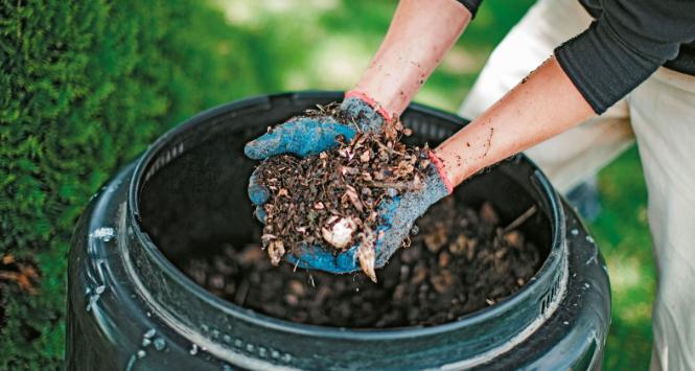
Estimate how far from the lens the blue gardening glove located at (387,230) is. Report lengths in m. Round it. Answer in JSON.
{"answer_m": 1.4}

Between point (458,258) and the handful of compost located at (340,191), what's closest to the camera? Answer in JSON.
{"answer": "handful of compost located at (340,191)"}

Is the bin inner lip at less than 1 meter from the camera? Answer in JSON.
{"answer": false}

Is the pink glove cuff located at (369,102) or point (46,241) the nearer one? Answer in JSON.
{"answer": "pink glove cuff located at (369,102)"}

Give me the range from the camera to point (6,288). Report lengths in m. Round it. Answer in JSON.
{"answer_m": 1.7}

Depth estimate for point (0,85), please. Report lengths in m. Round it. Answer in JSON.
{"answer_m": 1.6}

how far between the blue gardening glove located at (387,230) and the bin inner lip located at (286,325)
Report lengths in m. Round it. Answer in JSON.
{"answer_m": 0.2}

